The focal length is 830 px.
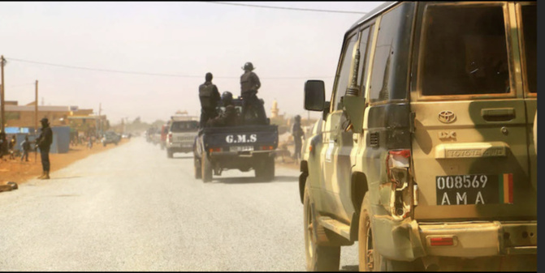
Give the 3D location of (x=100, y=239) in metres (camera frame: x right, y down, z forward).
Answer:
(-2.12, 1.27, 10.20)

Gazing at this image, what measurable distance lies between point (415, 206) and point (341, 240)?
2406mm

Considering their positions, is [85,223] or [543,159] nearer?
[543,159]

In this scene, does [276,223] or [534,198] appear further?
[276,223]

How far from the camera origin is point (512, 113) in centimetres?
523

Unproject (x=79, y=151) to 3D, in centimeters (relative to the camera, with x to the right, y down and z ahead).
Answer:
(-1542, 123, 6600)

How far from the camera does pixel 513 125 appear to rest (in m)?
5.22

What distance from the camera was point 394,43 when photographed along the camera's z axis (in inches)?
214

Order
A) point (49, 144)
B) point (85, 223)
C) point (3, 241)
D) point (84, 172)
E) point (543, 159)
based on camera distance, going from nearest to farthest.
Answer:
point (543, 159) < point (3, 241) < point (85, 223) < point (49, 144) < point (84, 172)

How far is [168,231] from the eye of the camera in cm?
1100

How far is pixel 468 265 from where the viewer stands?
221 inches

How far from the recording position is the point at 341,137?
6.64 metres

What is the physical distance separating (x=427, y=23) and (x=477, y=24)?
1.21 feet

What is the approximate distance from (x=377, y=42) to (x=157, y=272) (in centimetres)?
323

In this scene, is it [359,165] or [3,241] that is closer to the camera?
[359,165]

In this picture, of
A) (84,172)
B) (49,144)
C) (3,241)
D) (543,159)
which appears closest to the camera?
(543,159)

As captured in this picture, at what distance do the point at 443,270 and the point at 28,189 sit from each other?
15767 millimetres

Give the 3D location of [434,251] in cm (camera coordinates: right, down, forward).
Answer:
(98, 70, 499)

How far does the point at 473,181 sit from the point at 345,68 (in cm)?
240

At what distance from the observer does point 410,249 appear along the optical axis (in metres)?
4.98

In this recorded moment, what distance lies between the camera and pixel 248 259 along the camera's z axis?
8.52m

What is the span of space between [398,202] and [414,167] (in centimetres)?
24

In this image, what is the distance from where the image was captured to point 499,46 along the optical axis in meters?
5.52
